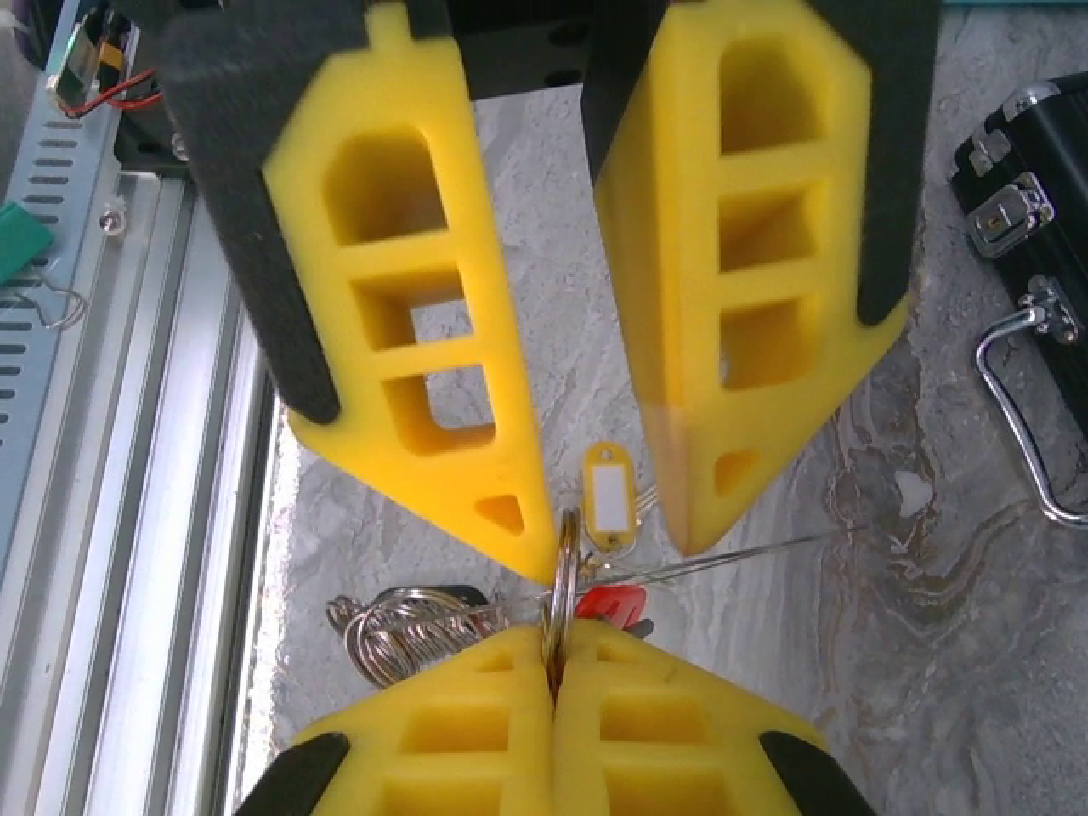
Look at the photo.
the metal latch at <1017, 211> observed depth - 12 inches
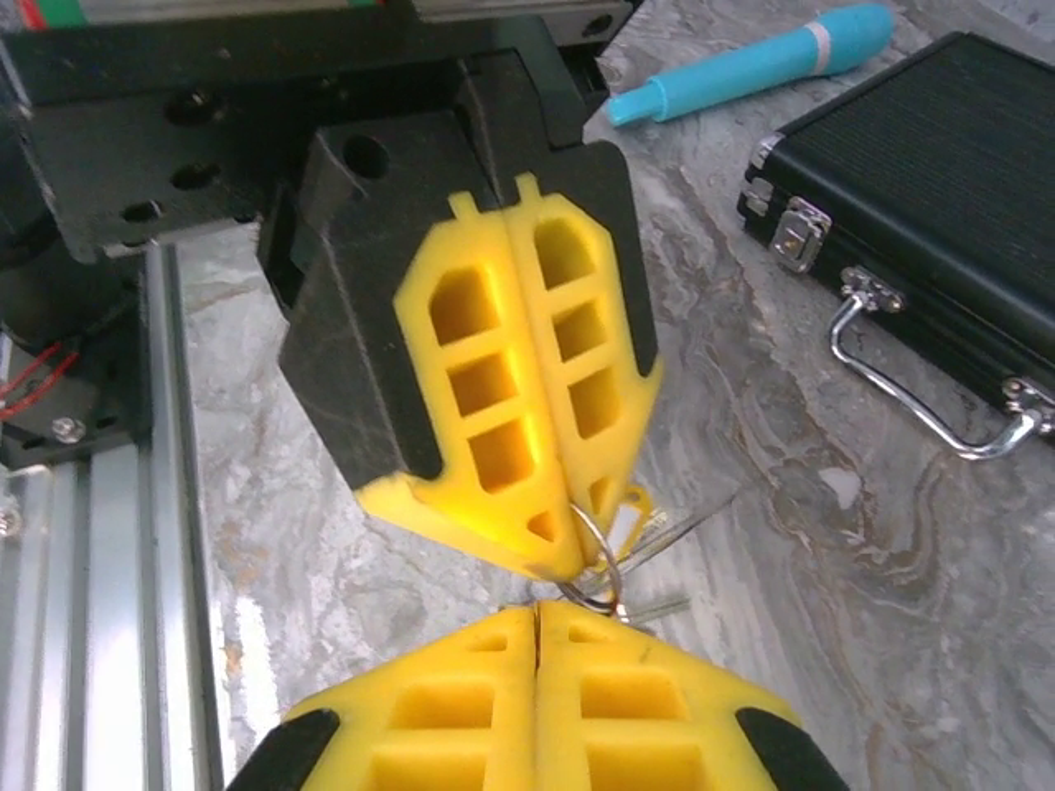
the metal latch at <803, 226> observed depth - 14 inches
